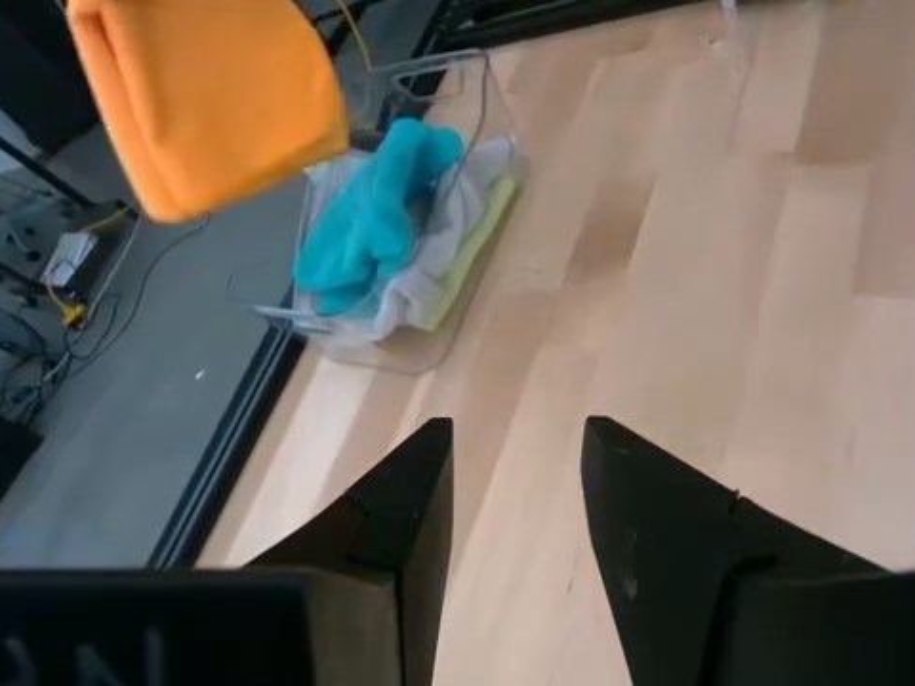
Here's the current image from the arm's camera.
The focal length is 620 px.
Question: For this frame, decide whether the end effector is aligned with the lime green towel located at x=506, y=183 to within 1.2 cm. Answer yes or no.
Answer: No.

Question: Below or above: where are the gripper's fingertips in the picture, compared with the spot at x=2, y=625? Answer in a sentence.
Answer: In the picture, the gripper's fingertips are above the spot at x=2, y=625.

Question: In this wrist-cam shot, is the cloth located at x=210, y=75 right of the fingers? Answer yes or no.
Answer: No.

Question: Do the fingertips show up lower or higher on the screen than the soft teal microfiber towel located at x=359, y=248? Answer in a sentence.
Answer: In the image, the fingertips appear lower than the soft teal microfiber towel located at x=359, y=248.

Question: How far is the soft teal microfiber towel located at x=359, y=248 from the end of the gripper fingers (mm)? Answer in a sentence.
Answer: The separation between the fingertips and the soft teal microfiber towel located at x=359, y=248 measures 357 mm.

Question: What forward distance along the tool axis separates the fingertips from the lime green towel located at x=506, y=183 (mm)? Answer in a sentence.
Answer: Measured along the approach axis, the fingertips are short of the lime green towel located at x=506, y=183 by 448 mm.

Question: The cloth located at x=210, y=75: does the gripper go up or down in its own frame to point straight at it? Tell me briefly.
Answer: It's up.

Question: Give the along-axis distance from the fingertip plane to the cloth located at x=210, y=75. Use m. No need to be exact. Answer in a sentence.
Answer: The fingertips would draw level with the cloth located at x=210, y=75 after a forward move of 0.32 m.

